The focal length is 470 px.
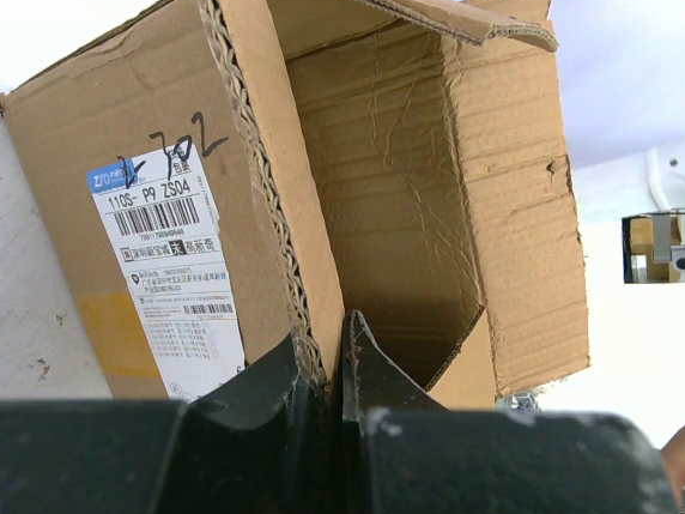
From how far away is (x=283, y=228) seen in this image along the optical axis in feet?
0.331

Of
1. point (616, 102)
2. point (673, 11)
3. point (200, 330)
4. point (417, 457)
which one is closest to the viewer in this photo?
point (417, 457)

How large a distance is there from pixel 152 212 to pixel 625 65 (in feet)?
2.347

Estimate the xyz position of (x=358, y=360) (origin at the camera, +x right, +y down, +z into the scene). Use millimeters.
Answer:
(3, 22, 99)

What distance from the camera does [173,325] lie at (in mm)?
229

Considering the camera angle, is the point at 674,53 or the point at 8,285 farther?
the point at 674,53

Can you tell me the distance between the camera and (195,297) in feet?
0.704

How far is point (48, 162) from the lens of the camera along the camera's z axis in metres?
0.234

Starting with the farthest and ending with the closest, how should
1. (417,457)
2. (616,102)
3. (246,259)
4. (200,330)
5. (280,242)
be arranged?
1. (616,102)
2. (200,330)
3. (246,259)
4. (280,242)
5. (417,457)

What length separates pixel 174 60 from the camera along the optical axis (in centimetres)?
18.2

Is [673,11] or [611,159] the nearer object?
[673,11]

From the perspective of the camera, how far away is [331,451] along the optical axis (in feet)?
0.312

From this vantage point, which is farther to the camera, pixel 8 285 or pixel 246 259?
pixel 8 285

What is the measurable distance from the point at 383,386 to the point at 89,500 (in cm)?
6.0

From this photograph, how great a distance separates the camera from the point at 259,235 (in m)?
0.186

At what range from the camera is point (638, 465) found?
0.030 meters

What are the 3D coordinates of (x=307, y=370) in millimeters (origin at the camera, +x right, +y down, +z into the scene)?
(-7, 23, 95)

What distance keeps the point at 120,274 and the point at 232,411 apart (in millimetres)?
194

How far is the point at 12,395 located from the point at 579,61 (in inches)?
30.47

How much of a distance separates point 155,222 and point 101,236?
0.141ft

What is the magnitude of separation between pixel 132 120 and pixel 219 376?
0.120 meters

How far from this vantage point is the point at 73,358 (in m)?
0.259

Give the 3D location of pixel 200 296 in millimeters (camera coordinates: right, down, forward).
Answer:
(-64, 18, 212)
